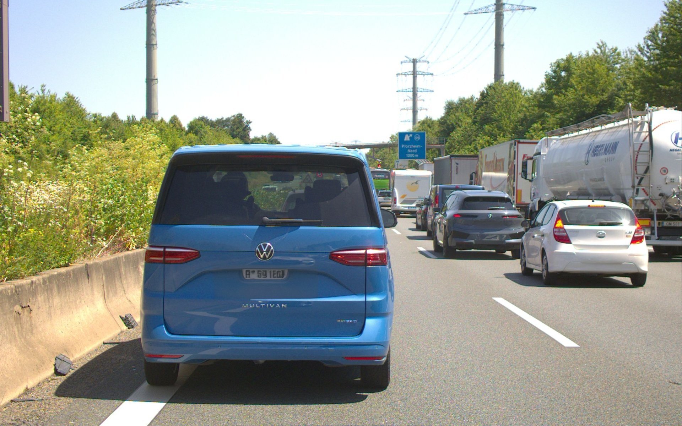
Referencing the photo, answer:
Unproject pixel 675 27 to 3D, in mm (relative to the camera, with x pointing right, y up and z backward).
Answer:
(20193, 10815, -72999)

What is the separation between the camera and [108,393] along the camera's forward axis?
9224mm

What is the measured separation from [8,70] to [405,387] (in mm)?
4588

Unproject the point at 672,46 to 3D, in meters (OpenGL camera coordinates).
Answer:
(20.02, 9.65, -73.00)

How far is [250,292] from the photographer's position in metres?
8.56

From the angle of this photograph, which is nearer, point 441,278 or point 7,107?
point 7,107

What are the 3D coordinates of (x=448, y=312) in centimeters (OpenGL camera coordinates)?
(143, -135, -1583)

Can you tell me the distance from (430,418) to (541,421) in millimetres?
761

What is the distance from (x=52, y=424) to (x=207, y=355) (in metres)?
1.16

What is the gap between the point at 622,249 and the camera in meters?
20.3

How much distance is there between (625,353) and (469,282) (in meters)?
9.48

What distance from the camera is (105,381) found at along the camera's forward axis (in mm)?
9695

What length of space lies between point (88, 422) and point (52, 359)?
1.96 meters

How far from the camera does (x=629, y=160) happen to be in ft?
101

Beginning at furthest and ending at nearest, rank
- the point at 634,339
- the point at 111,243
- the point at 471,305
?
the point at 471,305 > the point at 634,339 > the point at 111,243

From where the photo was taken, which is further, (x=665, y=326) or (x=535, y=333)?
(x=665, y=326)

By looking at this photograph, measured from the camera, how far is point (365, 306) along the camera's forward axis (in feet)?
28.1

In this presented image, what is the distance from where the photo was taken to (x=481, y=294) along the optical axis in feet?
62.3

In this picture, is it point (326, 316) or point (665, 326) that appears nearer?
point (326, 316)

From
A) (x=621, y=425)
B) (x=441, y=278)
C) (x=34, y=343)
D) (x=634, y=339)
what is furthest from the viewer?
(x=441, y=278)

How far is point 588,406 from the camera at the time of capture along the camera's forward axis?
888 cm

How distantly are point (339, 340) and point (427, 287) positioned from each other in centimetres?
1187

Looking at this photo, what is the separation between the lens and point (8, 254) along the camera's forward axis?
938 centimetres
